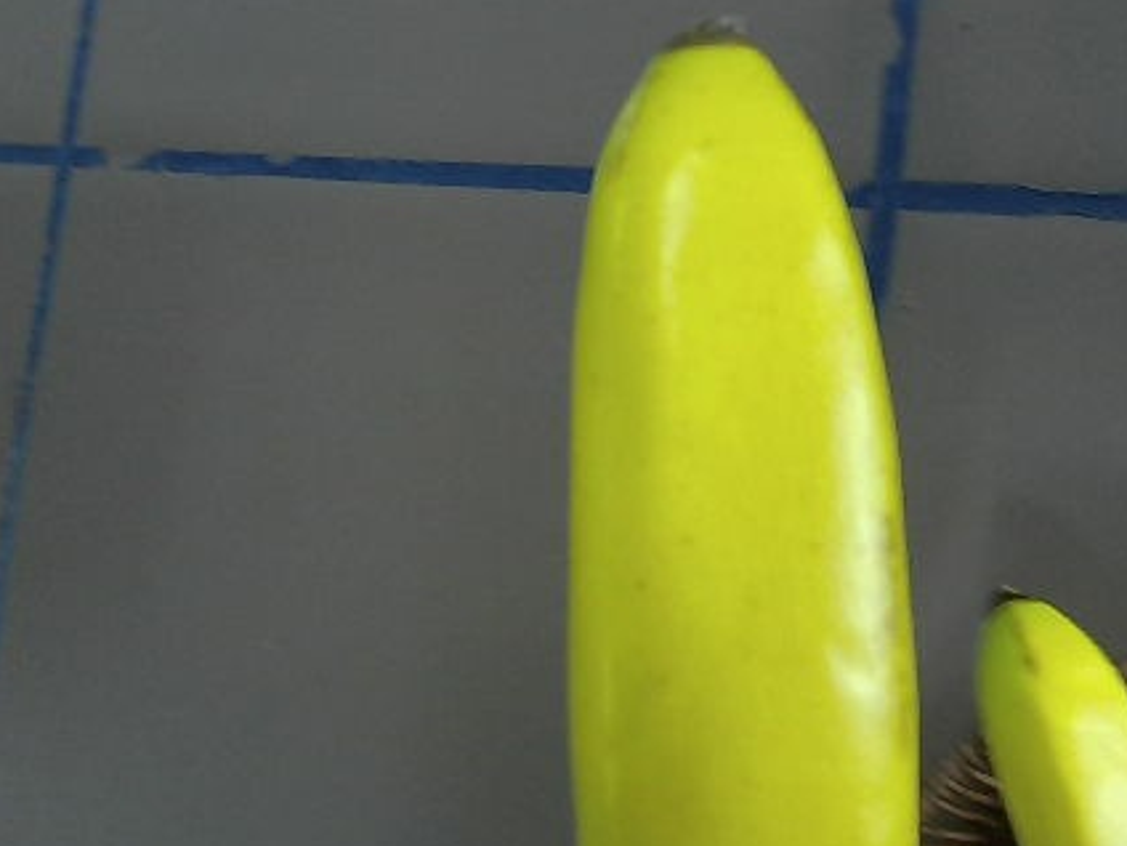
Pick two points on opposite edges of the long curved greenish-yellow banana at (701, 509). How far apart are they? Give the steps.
True span ≈ 3.6 cm
Endpoints: (572, 509), (899, 509)
Span in pixels = 899 − 572 = 327 px
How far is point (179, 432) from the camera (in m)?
0.540
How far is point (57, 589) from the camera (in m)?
0.561
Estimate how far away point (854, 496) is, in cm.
13.0
